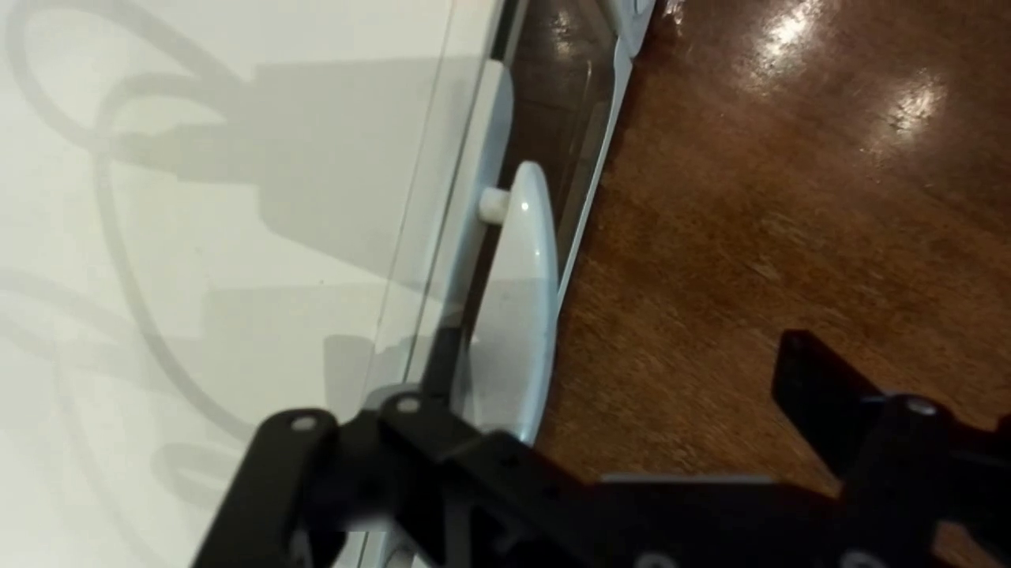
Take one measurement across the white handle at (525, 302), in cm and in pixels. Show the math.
Actual size: about 2.1 cm
Endpoints: (483, 297), (557, 306)
Apparent size = sqrt((557 - 483)^2 + (306 - 297)^2) = 75 px
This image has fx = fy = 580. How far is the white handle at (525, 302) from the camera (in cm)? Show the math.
Depth = focal length * actual size / apparent size = 580 * 2.1 / 75 = 16.2 cm
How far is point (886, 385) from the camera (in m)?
0.310
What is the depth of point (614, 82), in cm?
28.1
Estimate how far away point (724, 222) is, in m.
0.325
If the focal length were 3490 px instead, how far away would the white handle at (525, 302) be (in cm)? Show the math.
Depth = focal length * actual size / apparent size = 3490 * 2.1 / 75 = 97.7 cm
